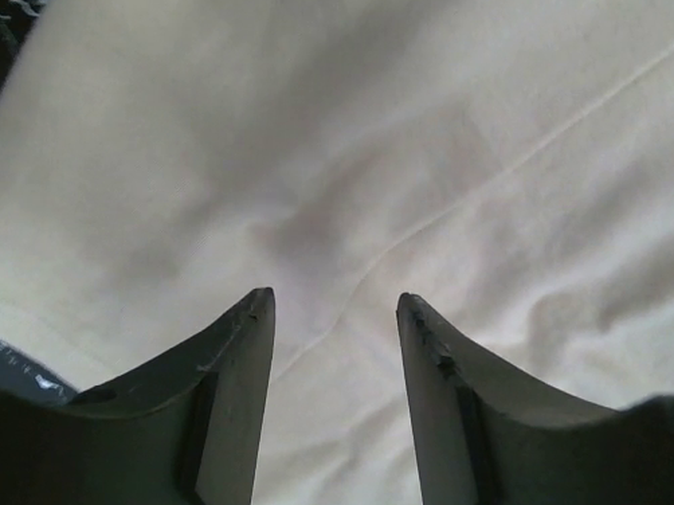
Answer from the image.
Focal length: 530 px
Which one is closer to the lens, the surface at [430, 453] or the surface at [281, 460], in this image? surface at [430, 453]
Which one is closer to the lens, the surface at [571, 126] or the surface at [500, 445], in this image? surface at [500, 445]
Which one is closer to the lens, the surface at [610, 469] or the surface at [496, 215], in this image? surface at [610, 469]
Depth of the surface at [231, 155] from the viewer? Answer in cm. 17.6
